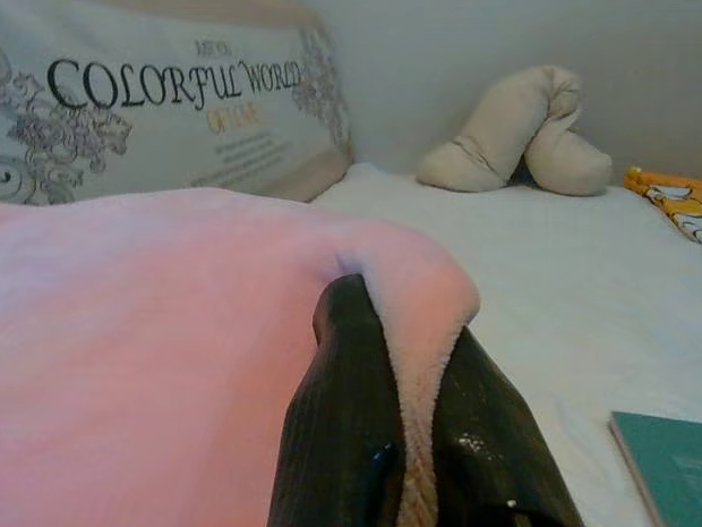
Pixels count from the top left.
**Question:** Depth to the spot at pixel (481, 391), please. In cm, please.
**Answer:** Maybe 6.1 centimetres.

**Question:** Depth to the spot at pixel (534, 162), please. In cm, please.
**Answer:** Maybe 117.5 centimetres.

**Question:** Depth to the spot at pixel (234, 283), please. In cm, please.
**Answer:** Maybe 12.6 centimetres.

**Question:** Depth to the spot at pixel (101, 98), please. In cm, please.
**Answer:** Maybe 61.6 centimetres.

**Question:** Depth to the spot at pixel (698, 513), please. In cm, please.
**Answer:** Maybe 34.4 centimetres.

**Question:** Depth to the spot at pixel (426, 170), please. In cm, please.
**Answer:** Maybe 122.9 centimetres.

